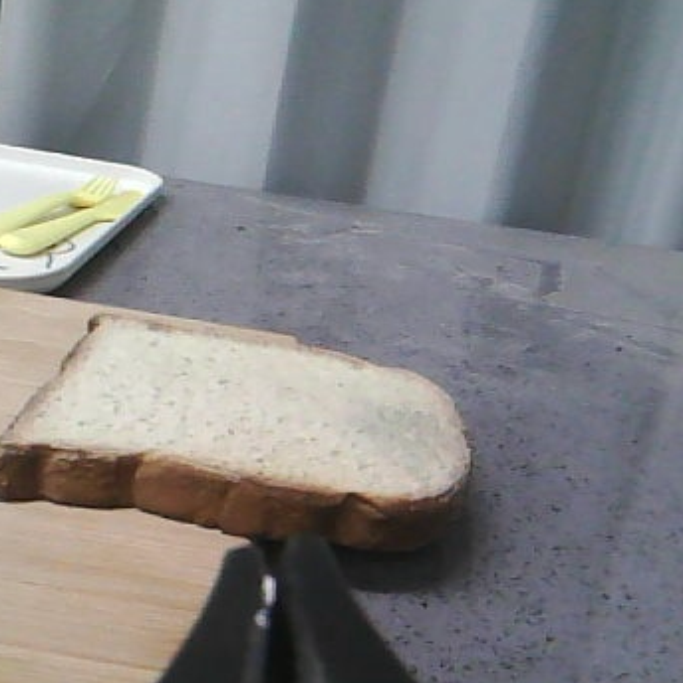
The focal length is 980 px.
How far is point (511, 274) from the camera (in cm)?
62.2
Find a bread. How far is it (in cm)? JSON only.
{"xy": [239, 431], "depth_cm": 30.2}
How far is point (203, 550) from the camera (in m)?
0.269
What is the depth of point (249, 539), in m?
0.277
